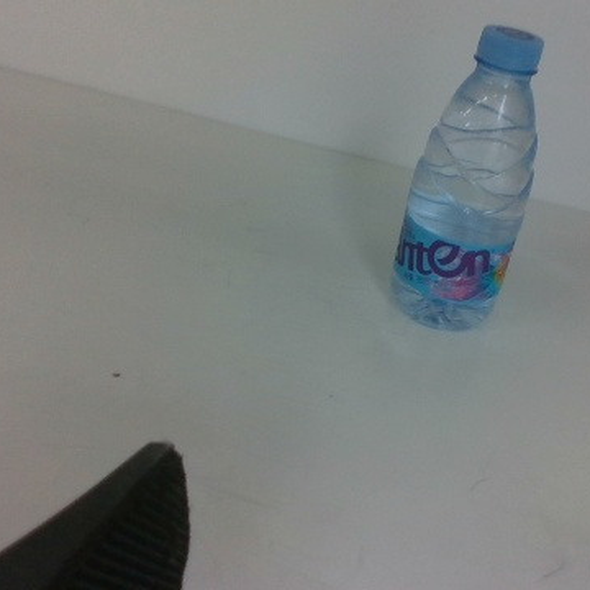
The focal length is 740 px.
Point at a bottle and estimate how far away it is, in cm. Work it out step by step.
Pixel: (469, 187)
Opposite edges: (418, 164), (530, 191)
Span in pixels = sqrt((530 - 418)^2 + (191 - 164)^2) = 115 px
Real span ≈ 6.1 cm
Depth = focal length * real span / span in pixels = 740 * 6.1 / 115 = 39.3 cm
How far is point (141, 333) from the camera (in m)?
0.382
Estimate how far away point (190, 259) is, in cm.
45.0
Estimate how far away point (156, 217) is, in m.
0.487
